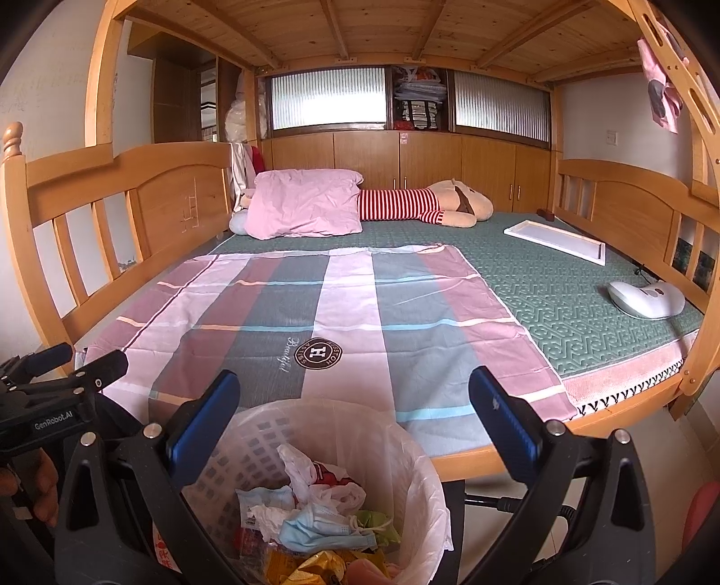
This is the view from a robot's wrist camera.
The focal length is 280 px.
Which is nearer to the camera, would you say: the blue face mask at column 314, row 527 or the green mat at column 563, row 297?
Closer: the blue face mask
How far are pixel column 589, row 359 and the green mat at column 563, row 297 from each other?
Estimated: 261 mm.
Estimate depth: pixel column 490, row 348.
Somewhere near 441 mm.
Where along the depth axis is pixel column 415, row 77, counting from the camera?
Somewhere near 1411 mm.
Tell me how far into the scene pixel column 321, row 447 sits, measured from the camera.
298 mm, roughly.
